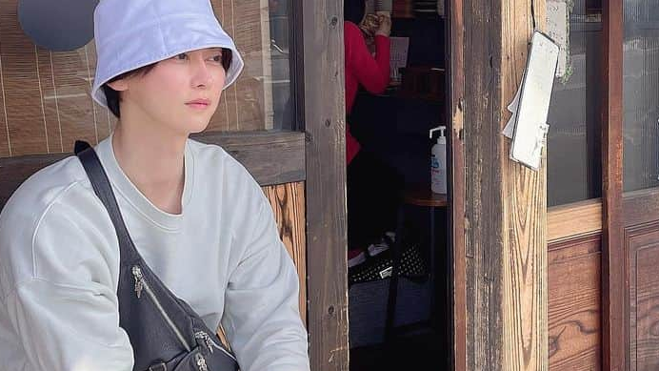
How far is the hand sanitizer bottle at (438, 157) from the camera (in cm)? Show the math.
Edge pixels: (439, 126), (438, 196)
True size ≈ 34.7 cm
Apparent size = √((439 − 438)² + (196 − 126)²) = 70 px
Focal length ≈ 1010 px
Distance = focal length × true size / apparent size = 1010 × 34.7 / 70 = 500.7 cm
